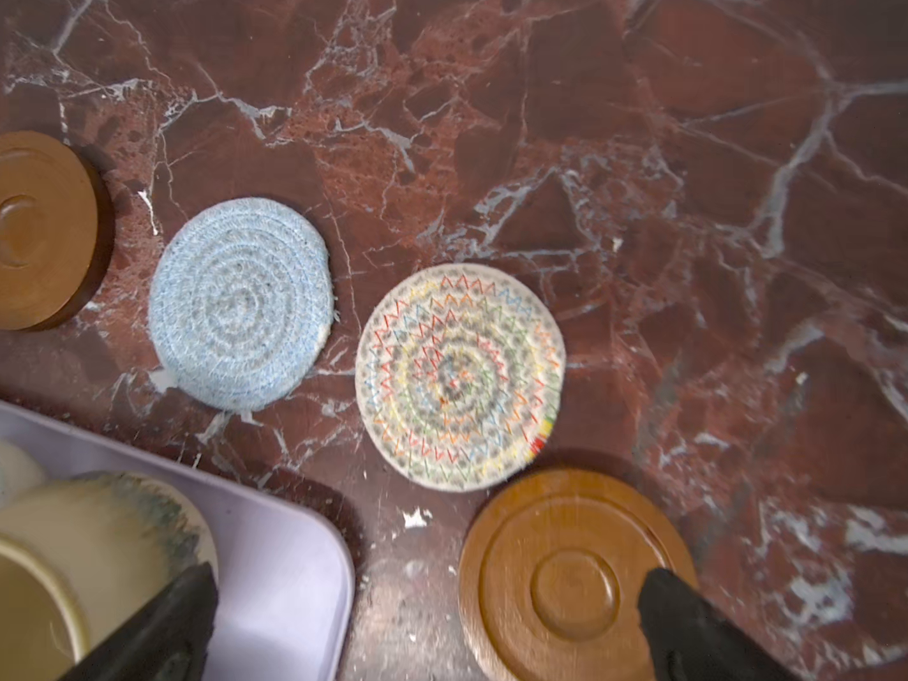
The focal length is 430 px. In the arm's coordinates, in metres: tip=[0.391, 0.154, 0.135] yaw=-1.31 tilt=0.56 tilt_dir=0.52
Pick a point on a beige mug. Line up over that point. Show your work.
Beige mug: at (6, 601)
Going straight down, the gripper lands at: (454, 467)
Offset right in the image ≈ -0.187 m
Offset up in the image ≈ -0.048 m
Image right, in the arm's axes = (cos(yaw), sin(yaw)) = (cos(-1.31), sin(-1.31)) = (0.258, -0.966)
Image up, in the arm's axes = (-sin(yaw), cos(yaw)) = (0.966, 0.258)
Move = offset right × image right + offset up × image up = -0.187 × (0.258, -0.966) + (-0.048) × (0.966, 0.258) = (-0.095, 0.168) m
Target = tip + move = (0.391, 0.154) + (-0.095, 0.168) = (0.296, 0.322) m
Length of the move = √((-0.095)² + 0.168²) = 0.193 m
Already lined up (within 0.02 m)? 0.193 ≥ 0.02, so no
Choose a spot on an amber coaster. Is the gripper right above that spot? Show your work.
Amber coaster: at (23, 242)
Going straight down, the gripper lands at: (454, 467)
Offset right in the image ≈ -0.251 m
Offset up in the image ≈ 0.116 m
Image right, in the arm's axes = (cos(yaw), sin(yaw)) = (cos(-1.31), sin(-1.31)) = (0.258, -0.966)
Image up, in the arm's axes = (-sin(yaw), cos(yaw)) = (0.966, 0.258)
Move = offset right × image right + offset up × image up = -0.251 × (0.258, -0.966) + 0.116 × (0.966, 0.258) = (0.047, 0.272) m
Target = tip + move = (0.391, 0.154) + (0.047, 0.272) = (0.438, 0.426) m
Length of the move = √(0.047² + 0.272²) = 0.276 m
Lined up (within 0.02 m)? 0.276 ≥ 0.02, so no
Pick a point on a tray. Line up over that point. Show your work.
Tray: at (282, 553)
Going straight down, the gripper lands at: (454, 467)
Offset right in the image ≈ -0.090 m
Offset up in the image ≈ -0.044 m
Image right, in the arm's axes = (cos(yaw), sin(yaw)) = (cos(-1.31), sin(-1.31)) = (0.258, -0.966)
Image up, in the arm's axes = (-sin(yaw), cos(yaw)) = (0.966, 0.258)
Move = offset right × image right + offset up × image up = -0.090 × (0.258, -0.966) + (-0.044) × (0.966, 0.258) = (-0.066, 0.076) m
Target = tip + move = (0.391, 0.154) + (-0.066, 0.076) = (0.325, 0.230) m
Length of the move = √((-0.066)² + 0.076²) = 0.101 m
Already lined up (within 0.02 m)? 0.101 ≥ 0.02, so no
